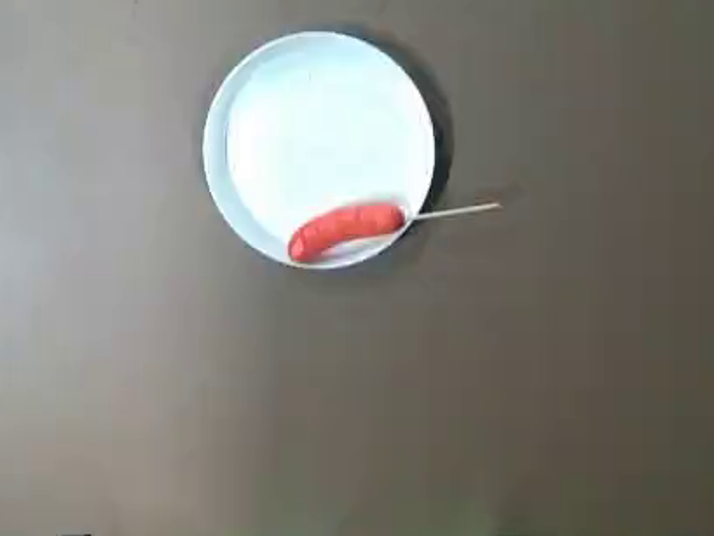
**Question:** Looking at the white plate at (x=318, y=128), how wide is it? Report lengths in cm.
**Answer:** 18.5 centimetres

**Question:** what's the real distance the sausage at (x=348, y=224) to the white plate at (x=318, y=128)
Report lengths in cm.
**Answer:** 8.1 centimetres

**Question:** Estimate how far from the lens the white plate at (x=318, y=128) is. Report lengths in cm.
**Answer:** 54.4 centimetres

